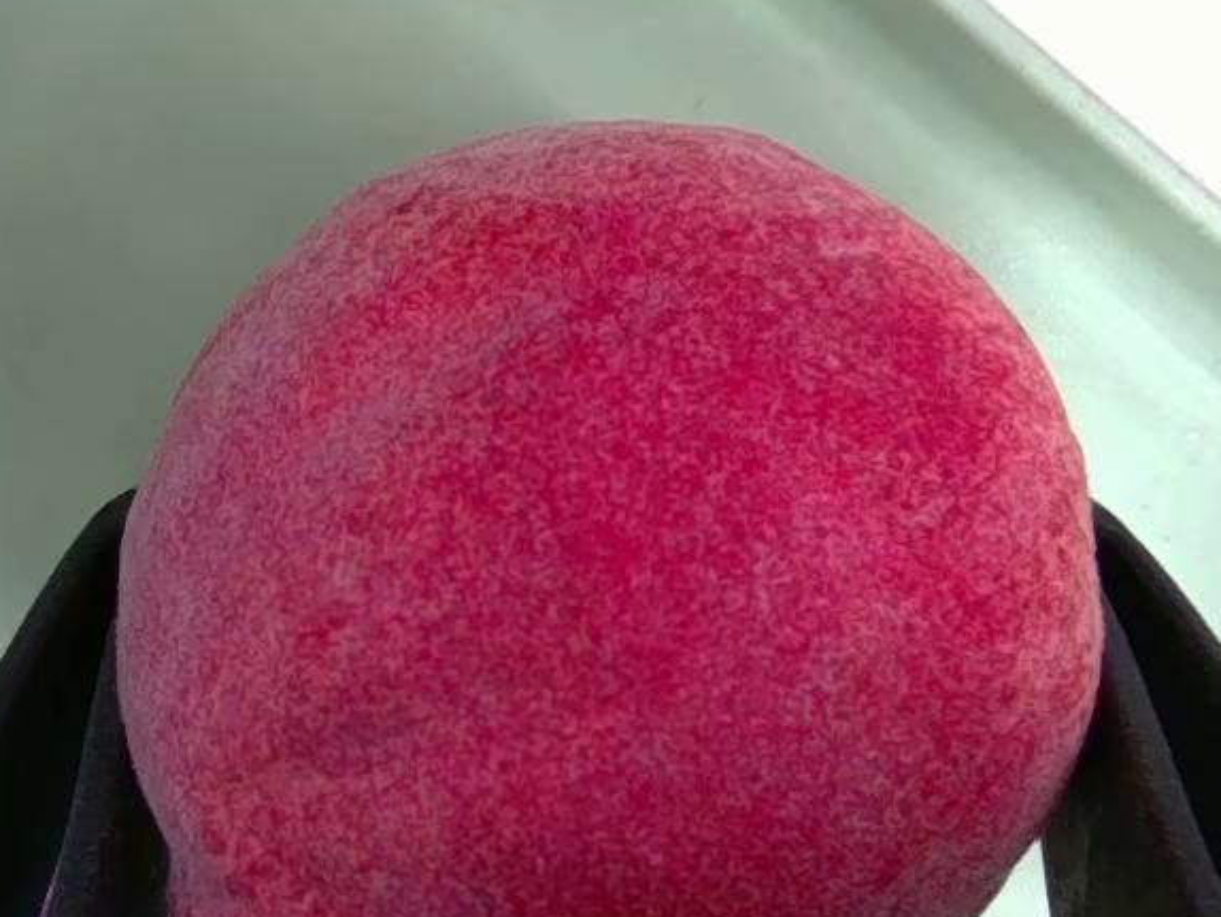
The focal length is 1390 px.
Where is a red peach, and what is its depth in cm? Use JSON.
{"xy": [603, 613], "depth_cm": 7.9}
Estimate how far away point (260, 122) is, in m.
0.136
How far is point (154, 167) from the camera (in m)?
0.136
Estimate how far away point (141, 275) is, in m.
0.138
